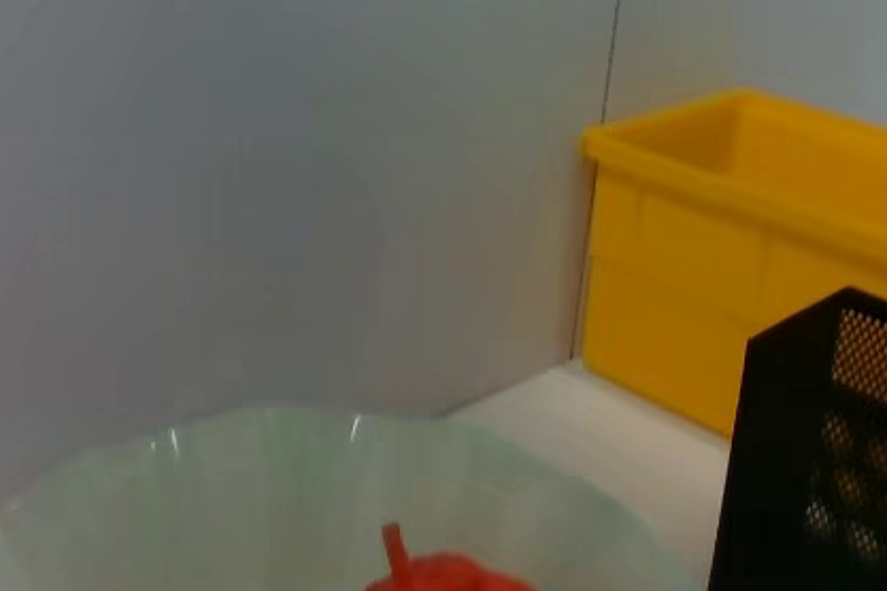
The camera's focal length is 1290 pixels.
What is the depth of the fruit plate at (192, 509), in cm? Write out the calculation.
Real span ≈ 19.1 cm
Edges: (1, 510), (628, 510)
Span in the image = 628 - 1 = 627 px
Distance = focal length · real span / span in the image = 1290 · 19.1 / 627 = 39.3 cm
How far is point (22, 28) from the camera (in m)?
0.364
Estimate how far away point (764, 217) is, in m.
0.526
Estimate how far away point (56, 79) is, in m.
0.377
